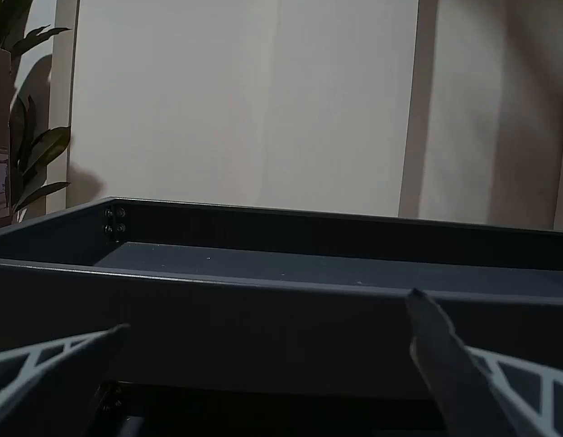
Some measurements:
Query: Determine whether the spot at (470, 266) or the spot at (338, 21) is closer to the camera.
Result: The spot at (470, 266).
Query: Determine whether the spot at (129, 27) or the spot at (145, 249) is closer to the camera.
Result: The spot at (145, 249).
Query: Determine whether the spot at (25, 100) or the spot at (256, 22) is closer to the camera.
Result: The spot at (25, 100).
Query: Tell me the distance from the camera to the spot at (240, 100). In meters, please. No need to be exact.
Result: Around 1.7 meters.
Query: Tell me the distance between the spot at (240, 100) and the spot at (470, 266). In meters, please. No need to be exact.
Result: Around 1.3 meters.
